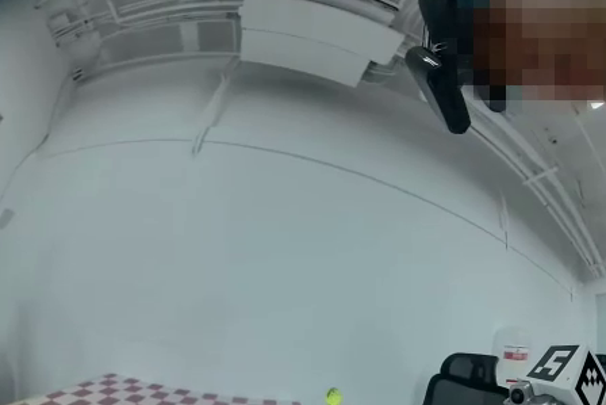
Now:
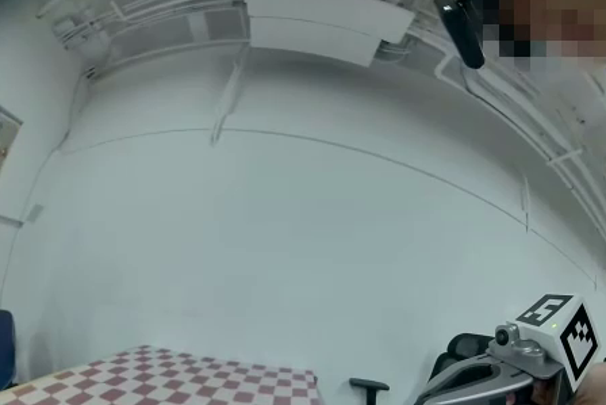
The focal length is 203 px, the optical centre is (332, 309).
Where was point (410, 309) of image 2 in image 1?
[400, 332]
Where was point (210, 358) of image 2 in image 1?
[184, 390]
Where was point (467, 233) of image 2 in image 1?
[451, 253]
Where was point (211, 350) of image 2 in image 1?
[185, 381]
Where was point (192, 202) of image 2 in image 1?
[168, 215]
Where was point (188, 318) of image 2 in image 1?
[159, 345]
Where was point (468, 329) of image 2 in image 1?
[461, 350]
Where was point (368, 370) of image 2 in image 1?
[358, 399]
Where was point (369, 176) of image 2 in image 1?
[356, 196]
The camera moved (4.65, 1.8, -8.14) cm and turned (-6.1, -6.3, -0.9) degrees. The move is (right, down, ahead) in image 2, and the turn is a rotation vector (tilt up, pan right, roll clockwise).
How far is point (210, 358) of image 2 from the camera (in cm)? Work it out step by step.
Same point in image 1: (184, 390)
Lens distortion: too large to triangulate
Depth by eye ≈ 100.4 cm
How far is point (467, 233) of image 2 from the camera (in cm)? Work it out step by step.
Same point in image 1: (451, 253)
Lens distortion: too large to triangulate
Depth by eye ≈ 127.2 cm
